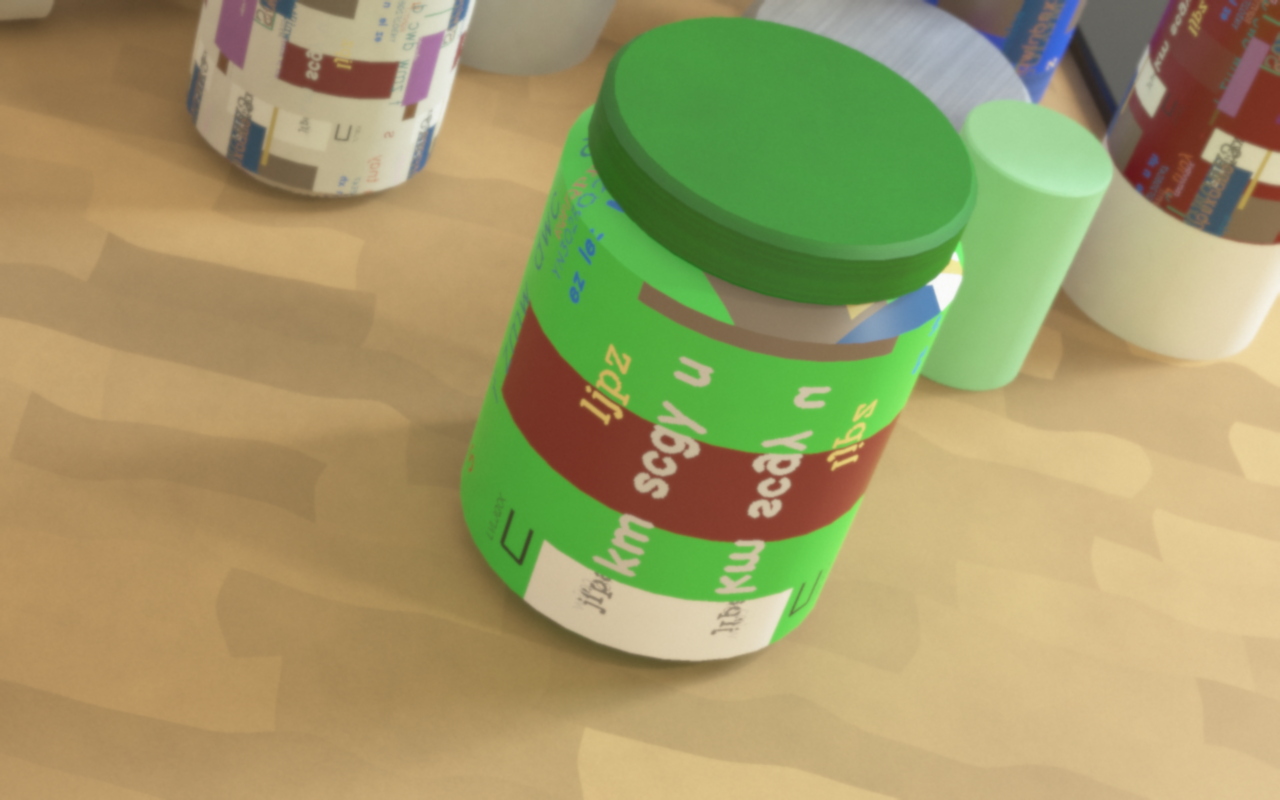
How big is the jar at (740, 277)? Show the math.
Actual size ≈ 13.5 cm
Edges: (617, 648), (821, 35)
Size in the image = √((821 − 617)² + (648 − 35)²) = 646 px
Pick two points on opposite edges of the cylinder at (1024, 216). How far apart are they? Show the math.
Actual size ≈ 7.2 cm
Edges: (996, 387), (1043, 107)
Size in the image = √((1043 − 996)² + (387 − 107)²) = 284 px
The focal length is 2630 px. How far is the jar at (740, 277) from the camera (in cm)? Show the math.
Depth = focal length × actual size ÷ size in the image = 2630 × 13.5 ÷ 646 = 55.0 cm
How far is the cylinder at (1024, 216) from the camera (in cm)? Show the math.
Depth = focal length × actual size ÷ size in the image = 2630 × 7.2 ÷ 284 = 66.7 cm
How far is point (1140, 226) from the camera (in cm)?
68.5
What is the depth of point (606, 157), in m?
0.507
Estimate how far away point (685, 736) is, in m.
0.549
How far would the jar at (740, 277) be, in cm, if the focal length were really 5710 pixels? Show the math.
Depth = focal length × actual size ÷ size in the image = 5710 × 13.5 ÷ 646 = 119.3 cm
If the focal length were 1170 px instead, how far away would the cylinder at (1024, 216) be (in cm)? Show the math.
Depth = focal length × actual size ÷ size in the image = 1170 × 7.2 ÷ 284 = 29.7 cm
